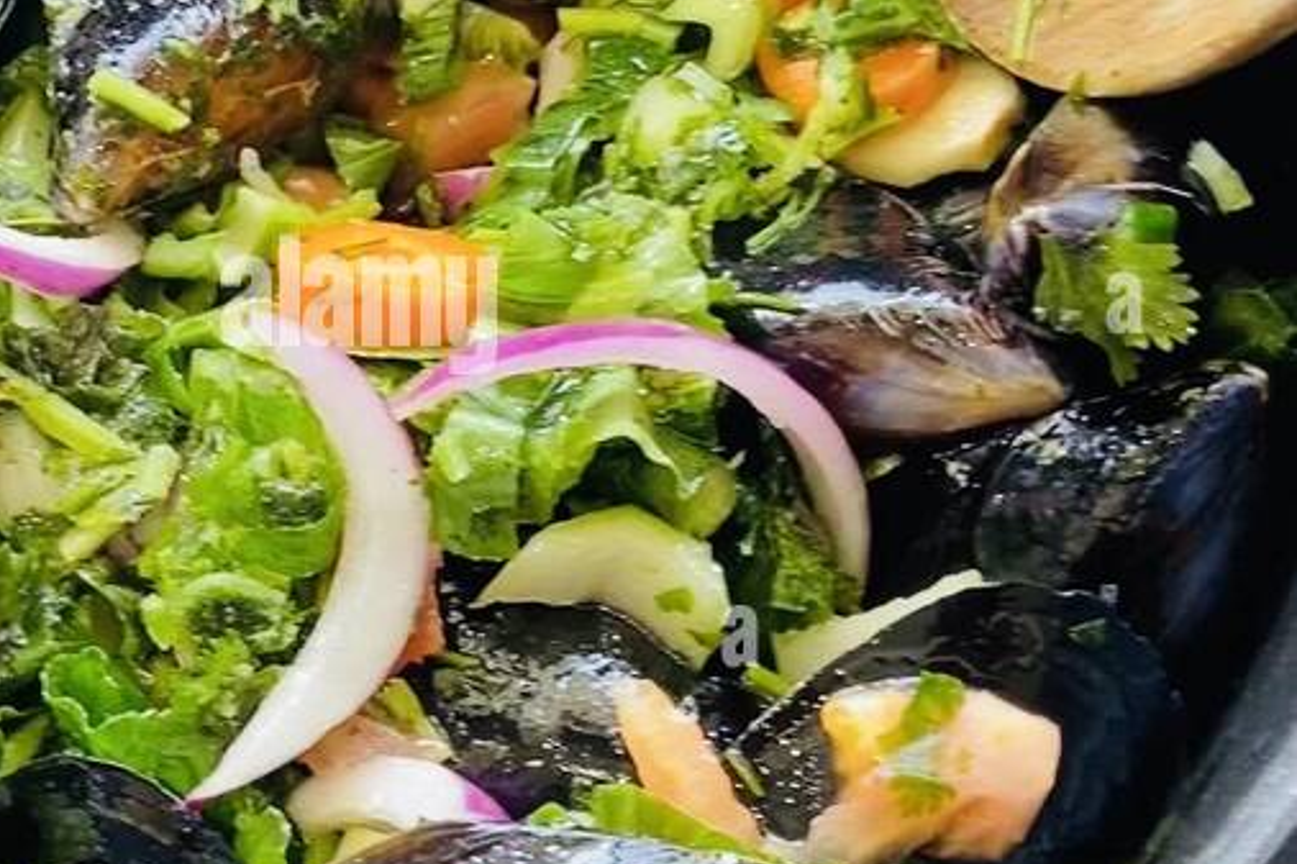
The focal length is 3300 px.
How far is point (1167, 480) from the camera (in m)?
0.392
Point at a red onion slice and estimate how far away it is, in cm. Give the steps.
Location: (357, 573)
Endpoints: (298, 757), (352, 355)
Span in the image = √((352 − 298)² + (757 − 355)²) = 406 px
Actual span ≈ 5.1 cm
Depth = focal length × actual span / span in the image = 3300 × 5.1 / 406 = 41.5 cm
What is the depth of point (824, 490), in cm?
43.0
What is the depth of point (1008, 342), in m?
0.420
